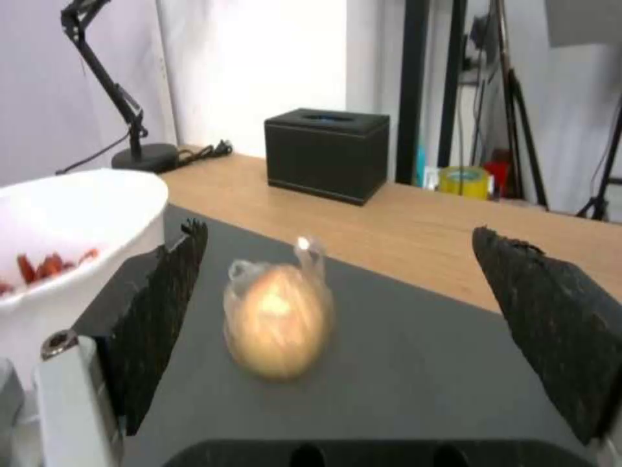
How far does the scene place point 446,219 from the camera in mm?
483

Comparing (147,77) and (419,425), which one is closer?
(419,425)

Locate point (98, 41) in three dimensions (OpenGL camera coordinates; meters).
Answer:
(-0.577, 0.391, -0.846)

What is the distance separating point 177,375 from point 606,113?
115.53 inches

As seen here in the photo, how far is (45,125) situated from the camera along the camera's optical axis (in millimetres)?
845

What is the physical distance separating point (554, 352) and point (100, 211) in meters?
0.45

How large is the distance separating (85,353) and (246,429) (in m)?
0.20

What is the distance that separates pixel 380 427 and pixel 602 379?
19.0 centimetres

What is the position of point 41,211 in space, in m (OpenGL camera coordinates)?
(-0.320, 0.020, -0.371)

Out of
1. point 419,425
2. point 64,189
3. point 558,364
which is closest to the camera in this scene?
point 558,364

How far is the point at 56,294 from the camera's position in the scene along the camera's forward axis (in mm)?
206

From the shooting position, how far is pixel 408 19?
0.65 metres

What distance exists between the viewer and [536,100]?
91.39 inches

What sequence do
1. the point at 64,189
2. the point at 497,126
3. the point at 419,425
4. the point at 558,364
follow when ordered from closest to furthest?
1. the point at 558,364
2. the point at 419,425
3. the point at 64,189
4. the point at 497,126

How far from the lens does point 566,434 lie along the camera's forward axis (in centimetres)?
21.8

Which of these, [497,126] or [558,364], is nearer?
[558,364]

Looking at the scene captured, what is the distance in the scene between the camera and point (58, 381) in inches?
2.46

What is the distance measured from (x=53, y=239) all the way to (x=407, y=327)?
41.7 centimetres

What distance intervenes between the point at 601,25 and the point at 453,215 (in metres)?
1.26

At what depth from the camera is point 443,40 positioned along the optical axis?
1088 millimetres

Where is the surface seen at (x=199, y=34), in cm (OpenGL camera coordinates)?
(-27.9, 37.6, -78.7)

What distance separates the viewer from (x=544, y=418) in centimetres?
23.3

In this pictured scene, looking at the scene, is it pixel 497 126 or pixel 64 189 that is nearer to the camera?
pixel 64 189
